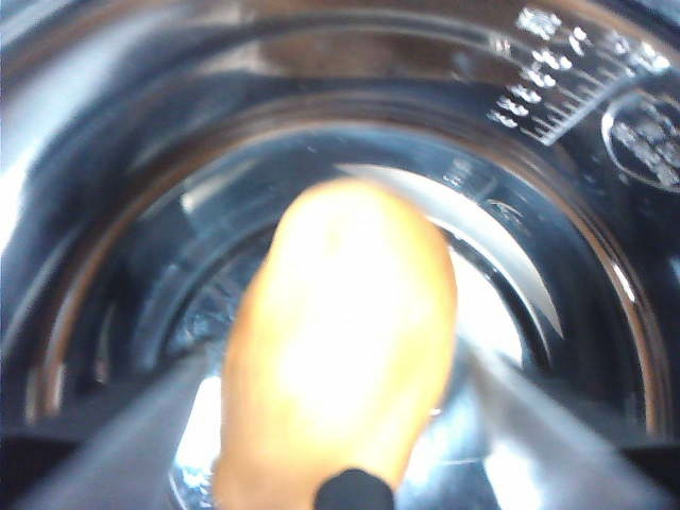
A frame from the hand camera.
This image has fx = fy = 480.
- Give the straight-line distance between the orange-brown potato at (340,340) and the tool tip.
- 0.014m
